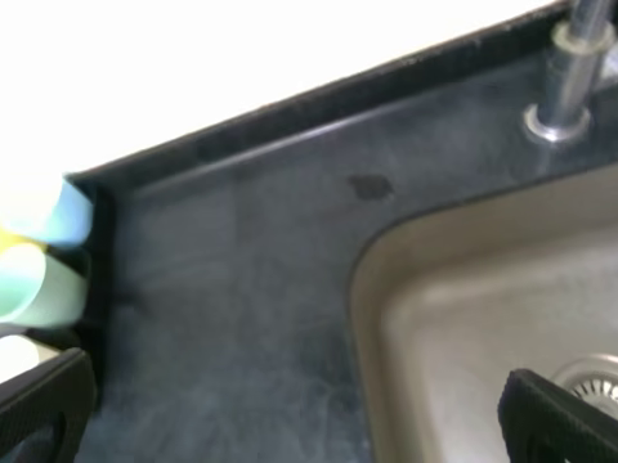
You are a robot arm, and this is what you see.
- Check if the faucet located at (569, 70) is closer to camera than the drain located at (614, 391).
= yes
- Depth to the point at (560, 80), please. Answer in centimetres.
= 33.4
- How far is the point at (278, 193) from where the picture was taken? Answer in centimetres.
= 45.0
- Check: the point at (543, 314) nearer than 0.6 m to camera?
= yes
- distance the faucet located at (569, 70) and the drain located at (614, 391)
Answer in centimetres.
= 32.7
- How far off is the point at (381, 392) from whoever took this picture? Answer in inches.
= 14.1
